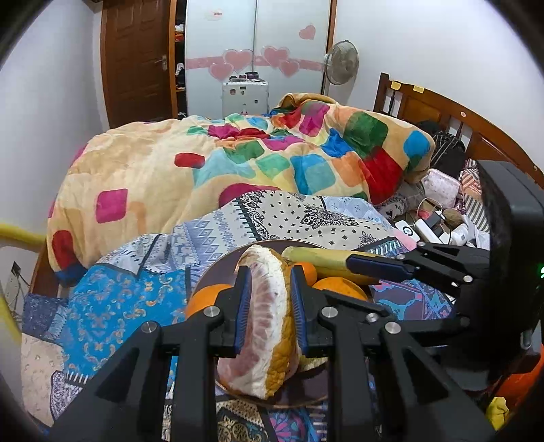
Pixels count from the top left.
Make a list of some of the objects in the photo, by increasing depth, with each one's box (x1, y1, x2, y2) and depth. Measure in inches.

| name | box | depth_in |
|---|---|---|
| brown round plate | [193, 239, 328, 408] | 5.4 |
| orange fruit | [185, 284, 232, 319] | 6.2 |
| orange fruit | [291, 262, 318, 286] | 7.7 |
| colorful patchwork blanket | [47, 94, 435, 284] | 16.4 |
| white electric fan | [324, 40, 359, 85] | 49.4 |
| white storage box | [222, 77, 269, 118] | 54.1 |

